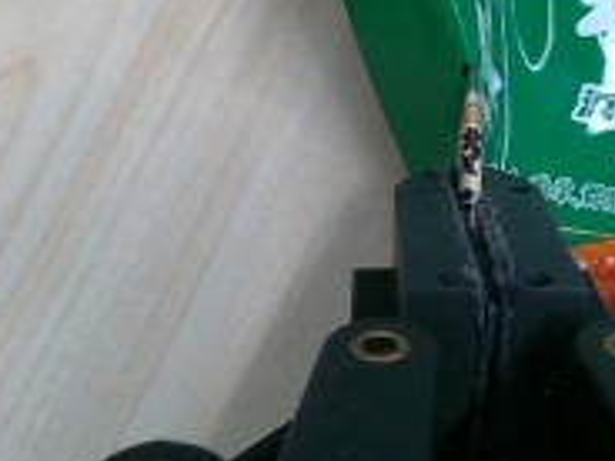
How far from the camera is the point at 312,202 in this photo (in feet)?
0.426

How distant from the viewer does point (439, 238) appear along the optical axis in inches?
3.37

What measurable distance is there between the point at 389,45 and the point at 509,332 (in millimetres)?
53

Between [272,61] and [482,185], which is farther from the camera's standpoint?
[272,61]

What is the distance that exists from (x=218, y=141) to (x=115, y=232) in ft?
0.078

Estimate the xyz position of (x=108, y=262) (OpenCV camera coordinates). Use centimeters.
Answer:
(-3.3, 0.5, 12.8)

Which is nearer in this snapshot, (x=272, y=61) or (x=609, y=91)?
(x=609, y=91)

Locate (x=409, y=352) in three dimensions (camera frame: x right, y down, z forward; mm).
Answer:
(10, 12, 70)

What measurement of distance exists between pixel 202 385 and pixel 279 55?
0.063 metres

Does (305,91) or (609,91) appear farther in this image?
(305,91)

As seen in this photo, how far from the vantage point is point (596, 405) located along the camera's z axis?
65 millimetres

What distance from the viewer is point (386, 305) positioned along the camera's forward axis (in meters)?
0.086

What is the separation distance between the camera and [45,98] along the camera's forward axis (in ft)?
0.454

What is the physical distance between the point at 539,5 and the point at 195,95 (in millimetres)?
65

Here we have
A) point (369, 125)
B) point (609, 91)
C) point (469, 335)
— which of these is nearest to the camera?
point (469, 335)

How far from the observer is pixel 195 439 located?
11.7cm

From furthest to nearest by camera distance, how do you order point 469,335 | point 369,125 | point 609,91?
point 369,125
point 609,91
point 469,335

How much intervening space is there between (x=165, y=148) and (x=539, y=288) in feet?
0.263

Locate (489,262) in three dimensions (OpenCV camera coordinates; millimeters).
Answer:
(22, 4, 85)

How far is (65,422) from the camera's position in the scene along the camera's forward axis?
0.119m

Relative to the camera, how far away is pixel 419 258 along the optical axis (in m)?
0.082

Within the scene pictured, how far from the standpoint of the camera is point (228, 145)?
0.134 meters
